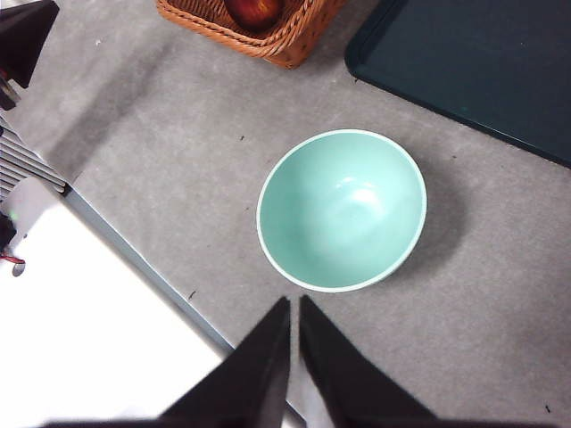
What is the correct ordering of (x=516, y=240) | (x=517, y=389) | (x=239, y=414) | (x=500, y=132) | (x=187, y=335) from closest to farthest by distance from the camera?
1. (x=239, y=414)
2. (x=517, y=389)
3. (x=516, y=240)
4. (x=500, y=132)
5. (x=187, y=335)

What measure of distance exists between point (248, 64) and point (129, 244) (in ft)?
0.736

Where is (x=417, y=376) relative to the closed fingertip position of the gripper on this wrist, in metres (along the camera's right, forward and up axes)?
(0.084, 0.151, -0.082)

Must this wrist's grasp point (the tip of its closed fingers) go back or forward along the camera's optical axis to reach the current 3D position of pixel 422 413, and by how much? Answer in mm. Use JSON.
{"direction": "back", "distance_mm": 55}

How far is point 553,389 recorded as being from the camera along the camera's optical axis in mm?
246

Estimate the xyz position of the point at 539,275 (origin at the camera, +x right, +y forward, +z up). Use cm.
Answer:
(16.4, 27.0, -4.2)

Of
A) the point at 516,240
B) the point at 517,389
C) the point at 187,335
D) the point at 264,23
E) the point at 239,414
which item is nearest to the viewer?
the point at 239,414

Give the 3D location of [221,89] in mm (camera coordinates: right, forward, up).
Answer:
(-76, 432, 132)

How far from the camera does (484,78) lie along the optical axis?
0.327 m

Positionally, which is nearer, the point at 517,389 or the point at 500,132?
the point at 517,389

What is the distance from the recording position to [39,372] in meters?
0.385

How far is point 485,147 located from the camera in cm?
31.1

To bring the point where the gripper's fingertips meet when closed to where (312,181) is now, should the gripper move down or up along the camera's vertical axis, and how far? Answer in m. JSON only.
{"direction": "up", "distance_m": 0.055}

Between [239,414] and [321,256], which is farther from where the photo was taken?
[321,256]

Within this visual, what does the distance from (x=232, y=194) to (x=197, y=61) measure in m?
0.182

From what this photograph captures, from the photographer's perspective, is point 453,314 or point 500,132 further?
point 500,132

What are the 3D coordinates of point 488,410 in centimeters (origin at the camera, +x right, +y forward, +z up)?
(12.3, 25.4, -12.5)

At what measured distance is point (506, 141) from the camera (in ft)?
1.002

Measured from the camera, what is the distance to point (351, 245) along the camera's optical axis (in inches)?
12.58

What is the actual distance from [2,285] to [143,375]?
223 mm

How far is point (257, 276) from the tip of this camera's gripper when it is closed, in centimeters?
22.3

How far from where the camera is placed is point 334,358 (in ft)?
0.275

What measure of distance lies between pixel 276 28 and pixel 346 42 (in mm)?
81

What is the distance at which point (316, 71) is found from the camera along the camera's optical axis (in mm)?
395

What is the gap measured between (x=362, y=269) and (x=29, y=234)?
382 millimetres

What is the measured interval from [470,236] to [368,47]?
7.91 inches

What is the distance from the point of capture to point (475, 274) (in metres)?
0.284
